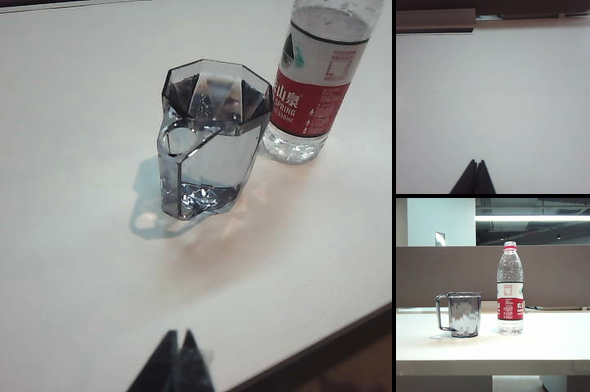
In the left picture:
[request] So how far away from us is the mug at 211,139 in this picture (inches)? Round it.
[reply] 10 inches
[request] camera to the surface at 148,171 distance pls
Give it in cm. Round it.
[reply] 35 centimeters
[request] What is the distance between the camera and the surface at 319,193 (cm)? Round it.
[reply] 35 centimeters
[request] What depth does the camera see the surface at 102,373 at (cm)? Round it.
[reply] 23 centimeters
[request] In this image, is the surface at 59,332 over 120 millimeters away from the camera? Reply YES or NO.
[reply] YES
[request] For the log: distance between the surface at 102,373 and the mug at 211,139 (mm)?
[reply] 163 millimeters
